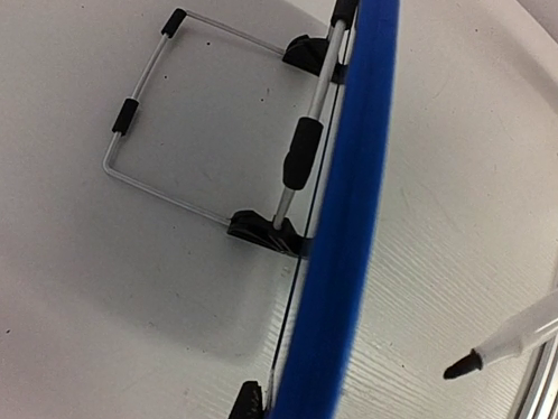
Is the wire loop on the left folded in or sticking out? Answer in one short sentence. The wire loop on the left is sticking out.
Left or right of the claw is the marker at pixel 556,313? Right
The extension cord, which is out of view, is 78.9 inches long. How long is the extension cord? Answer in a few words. 78.9 inches
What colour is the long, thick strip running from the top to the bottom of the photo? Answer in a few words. Bright blue
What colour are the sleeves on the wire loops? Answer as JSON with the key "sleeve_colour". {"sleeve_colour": "black"}
